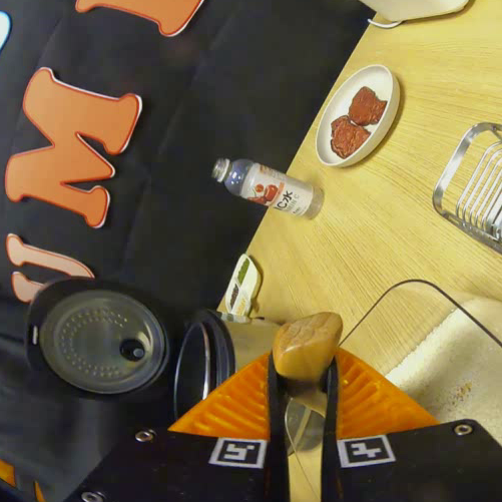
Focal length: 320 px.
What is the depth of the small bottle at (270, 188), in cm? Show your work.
True size ~ 19.0 cm
Endpoints: (215, 166), (319, 208)
Apparent size = sqrt((319 - 215)**2 + (208 - 166)**2) = 112 px
Depth = focal length * true size / apparent size = 320 * 19.0 / 112 = 54.3 cm
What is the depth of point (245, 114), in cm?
69.9
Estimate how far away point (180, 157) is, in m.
0.699
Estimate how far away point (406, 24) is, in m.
0.488
